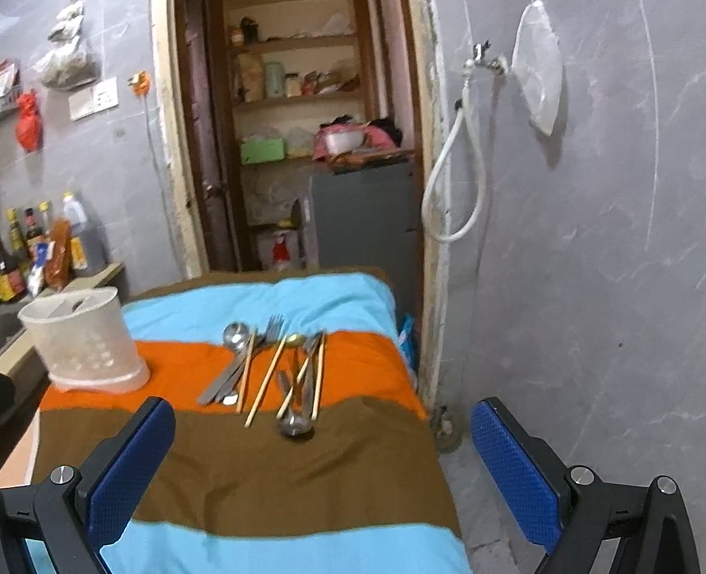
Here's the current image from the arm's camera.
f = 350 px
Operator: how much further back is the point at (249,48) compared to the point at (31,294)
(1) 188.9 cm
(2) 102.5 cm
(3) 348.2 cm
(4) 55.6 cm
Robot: (2) 102.5 cm
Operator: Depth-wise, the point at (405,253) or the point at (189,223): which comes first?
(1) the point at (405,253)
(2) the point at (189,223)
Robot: (2) the point at (189,223)
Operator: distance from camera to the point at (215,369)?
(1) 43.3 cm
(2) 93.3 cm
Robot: (1) 43.3 cm
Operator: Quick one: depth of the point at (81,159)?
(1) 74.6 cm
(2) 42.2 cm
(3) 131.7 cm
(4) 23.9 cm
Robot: (1) 74.6 cm
